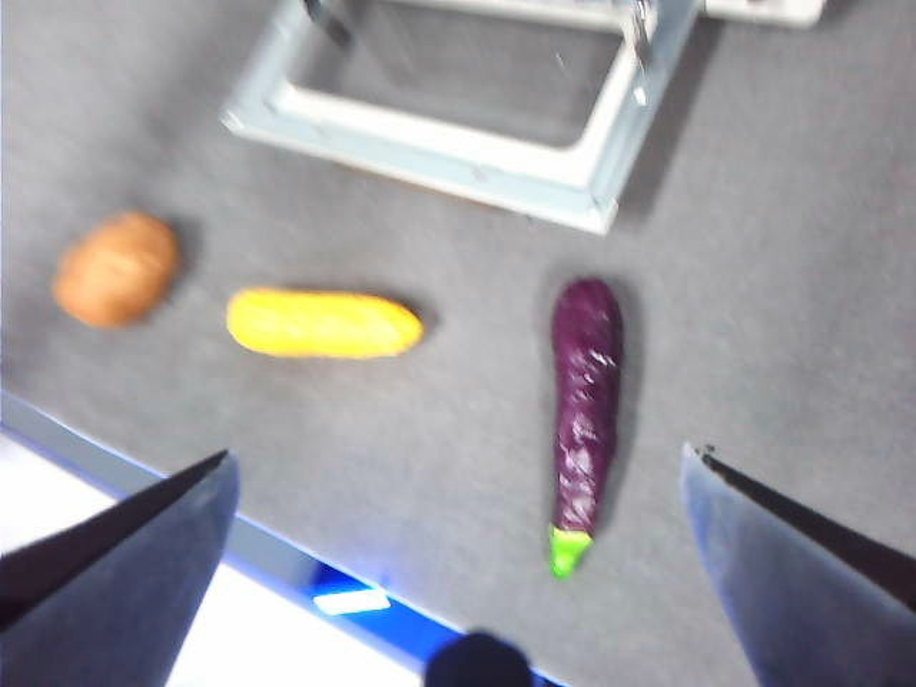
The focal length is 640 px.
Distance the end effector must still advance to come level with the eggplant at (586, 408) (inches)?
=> 8.1 inches
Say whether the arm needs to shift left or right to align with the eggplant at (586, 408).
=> right
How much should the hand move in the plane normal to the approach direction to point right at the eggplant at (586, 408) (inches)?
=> 2.6 inches to the right and 3.7 inches down
